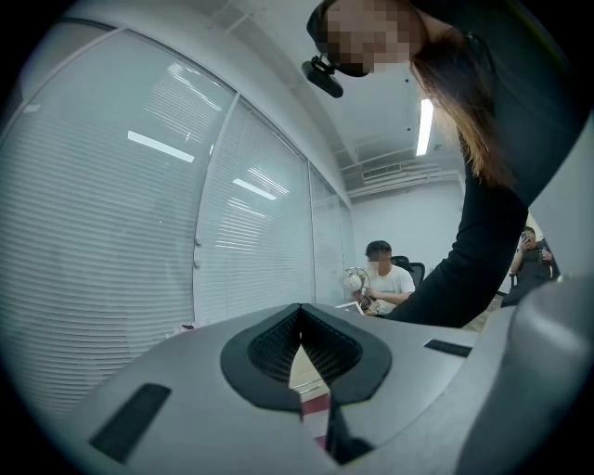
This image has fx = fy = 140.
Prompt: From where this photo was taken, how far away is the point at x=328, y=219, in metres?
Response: 2.0 meters

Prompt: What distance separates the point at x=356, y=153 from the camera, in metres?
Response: 2.7 meters

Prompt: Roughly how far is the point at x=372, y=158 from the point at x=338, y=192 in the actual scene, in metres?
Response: 1.3 meters

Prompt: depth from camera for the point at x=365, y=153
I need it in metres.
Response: 2.7 meters

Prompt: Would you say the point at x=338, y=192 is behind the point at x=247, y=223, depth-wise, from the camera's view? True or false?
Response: true

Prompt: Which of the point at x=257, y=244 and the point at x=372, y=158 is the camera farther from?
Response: the point at x=372, y=158

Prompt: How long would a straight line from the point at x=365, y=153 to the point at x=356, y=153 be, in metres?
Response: 0.2 meters

